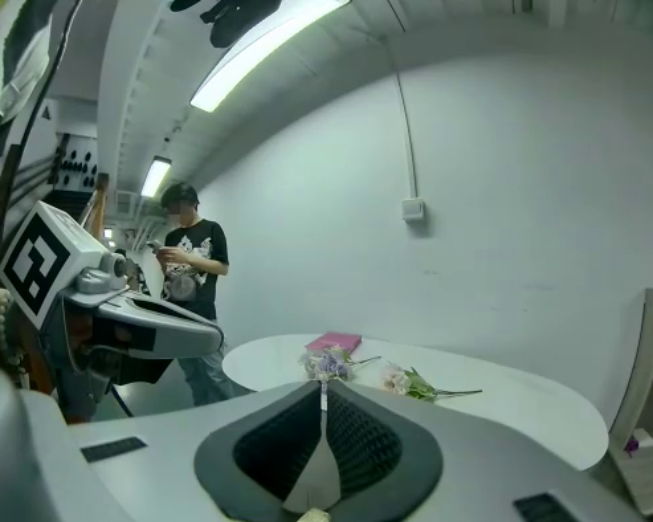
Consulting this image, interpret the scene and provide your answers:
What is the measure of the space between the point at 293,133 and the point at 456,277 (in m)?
1.39

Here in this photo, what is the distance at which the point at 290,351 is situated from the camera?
0.73 m

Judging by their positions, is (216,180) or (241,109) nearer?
(241,109)

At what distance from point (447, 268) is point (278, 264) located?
0.99 metres

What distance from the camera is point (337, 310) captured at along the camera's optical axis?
1.02 metres

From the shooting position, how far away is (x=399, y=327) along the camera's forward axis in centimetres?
81.3

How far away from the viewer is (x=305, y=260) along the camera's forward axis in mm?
1174

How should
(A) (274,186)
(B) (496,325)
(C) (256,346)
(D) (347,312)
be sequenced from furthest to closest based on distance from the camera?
(A) (274,186)
(D) (347,312)
(C) (256,346)
(B) (496,325)

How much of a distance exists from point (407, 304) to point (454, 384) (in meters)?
0.41

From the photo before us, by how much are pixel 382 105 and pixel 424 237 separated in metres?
0.77

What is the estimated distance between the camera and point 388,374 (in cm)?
40.8

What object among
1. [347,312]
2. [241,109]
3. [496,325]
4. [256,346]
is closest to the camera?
[496,325]

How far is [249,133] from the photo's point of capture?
5.698 feet

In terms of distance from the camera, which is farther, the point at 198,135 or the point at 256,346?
the point at 198,135

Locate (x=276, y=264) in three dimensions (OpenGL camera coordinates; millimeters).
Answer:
(-338, -19, -1331)

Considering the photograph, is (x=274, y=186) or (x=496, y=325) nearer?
(x=496, y=325)

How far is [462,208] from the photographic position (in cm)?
70.5

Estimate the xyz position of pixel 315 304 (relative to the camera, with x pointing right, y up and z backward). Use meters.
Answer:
(-0.060, -0.240, -1.100)

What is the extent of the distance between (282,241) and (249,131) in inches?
50.75

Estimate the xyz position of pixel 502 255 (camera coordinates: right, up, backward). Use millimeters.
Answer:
(646, 40, -603)

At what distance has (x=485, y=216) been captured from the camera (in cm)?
65.1

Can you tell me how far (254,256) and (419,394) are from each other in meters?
1.40

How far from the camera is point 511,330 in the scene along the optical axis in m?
0.55
